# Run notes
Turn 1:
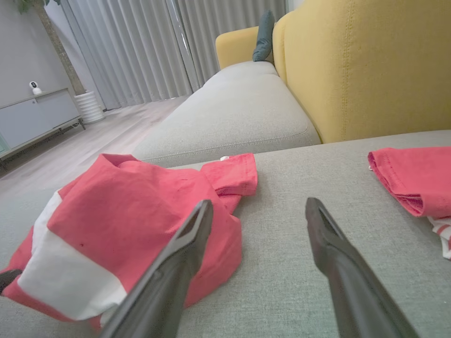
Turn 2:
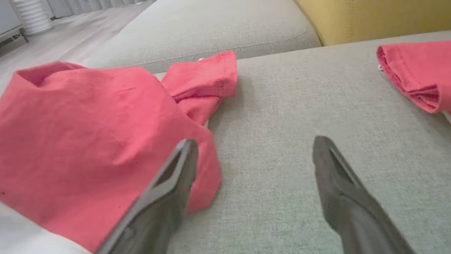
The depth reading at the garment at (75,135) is 0.19 m.
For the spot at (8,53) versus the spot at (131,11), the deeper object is the spot at (131,11).
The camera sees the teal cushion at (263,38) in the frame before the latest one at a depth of 2.21 m.
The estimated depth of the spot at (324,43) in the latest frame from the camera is 0.62 m.
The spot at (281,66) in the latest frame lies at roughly 0.37 m from the camera.
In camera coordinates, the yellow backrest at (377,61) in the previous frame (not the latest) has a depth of 0.43 m.
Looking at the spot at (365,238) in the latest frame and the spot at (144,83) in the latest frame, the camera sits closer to the spot at (365,238) in the latest frame.
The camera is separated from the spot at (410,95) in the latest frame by 0.23 m.
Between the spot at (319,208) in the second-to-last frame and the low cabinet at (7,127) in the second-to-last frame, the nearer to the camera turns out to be the spot at (319,208) in the second-to-last frame.
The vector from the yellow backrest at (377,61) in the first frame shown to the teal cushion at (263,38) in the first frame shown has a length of 2.05 m.
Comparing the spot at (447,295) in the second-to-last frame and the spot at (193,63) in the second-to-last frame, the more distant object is the spot at (193,63) in the second-to-last frame.
